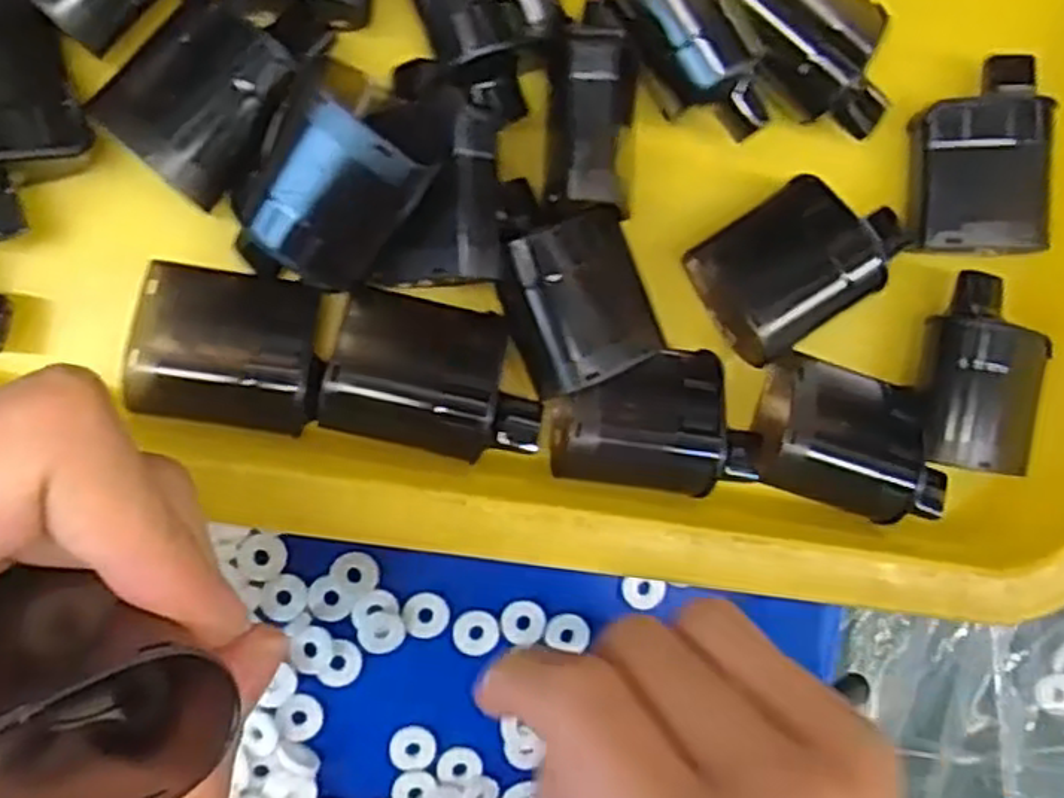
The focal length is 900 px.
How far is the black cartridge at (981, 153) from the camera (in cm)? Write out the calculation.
Edges: (993, 55), (993, 253)
True span ~ 5.6 cm
Span in pixels = 253 - 55 = 198 px
Depth = focal length * true span / span in pixels = 900 * 5.6 / 198 = 25.5 cm
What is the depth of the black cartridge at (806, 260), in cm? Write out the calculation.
Edges: (717, 324), (890, 210)
True span ~ 5.6 cm
Span in pixels = sqrt((890 - 717)**2 + (324 - 210)**2) = 207 px
Depth = focal length * true span / span in pixels = 900 * 5.6 / 207 = 24.3 cm
